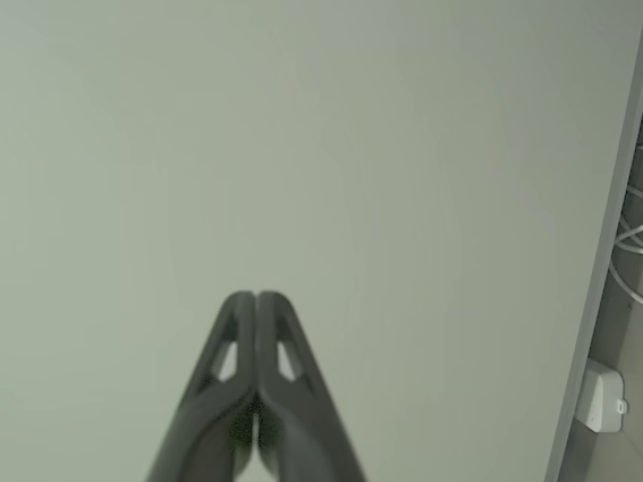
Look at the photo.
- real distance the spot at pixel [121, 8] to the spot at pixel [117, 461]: 0.613 meters
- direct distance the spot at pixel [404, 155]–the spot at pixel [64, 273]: 0.431 meters
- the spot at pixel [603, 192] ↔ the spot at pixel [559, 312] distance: 0.165 meters
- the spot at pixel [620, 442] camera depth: 0.831 meters
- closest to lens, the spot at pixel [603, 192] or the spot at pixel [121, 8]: the spot at pixel [121, 8]
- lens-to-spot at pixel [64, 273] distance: 0.663 meters
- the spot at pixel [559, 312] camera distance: 0.769 meters
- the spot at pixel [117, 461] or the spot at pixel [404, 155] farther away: the spot at pixel [117, 461]
